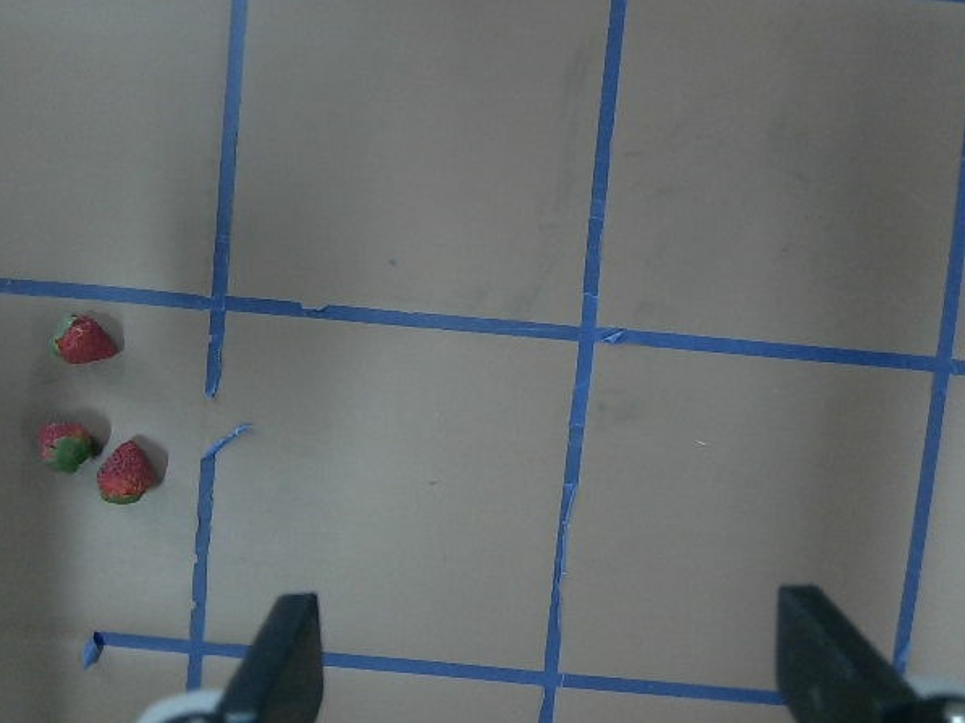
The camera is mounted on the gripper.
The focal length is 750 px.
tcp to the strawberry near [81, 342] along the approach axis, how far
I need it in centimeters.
30.9 cm forward.

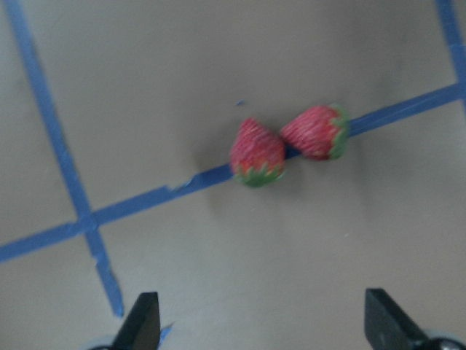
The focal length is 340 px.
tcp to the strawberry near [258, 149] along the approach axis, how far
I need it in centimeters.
2.7 cm forward.

